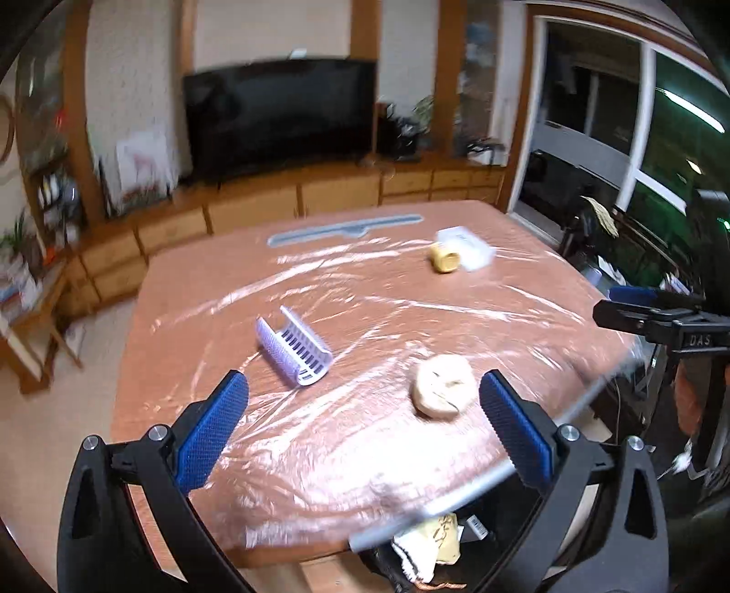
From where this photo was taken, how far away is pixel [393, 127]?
Approximately 1.75 m.
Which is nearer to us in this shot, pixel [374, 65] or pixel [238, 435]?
Pixel [238, 435].
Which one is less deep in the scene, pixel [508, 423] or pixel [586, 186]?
Pixel [508, 423].
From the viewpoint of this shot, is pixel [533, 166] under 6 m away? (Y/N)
Y.
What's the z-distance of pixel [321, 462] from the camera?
Approximately 0.17 m.
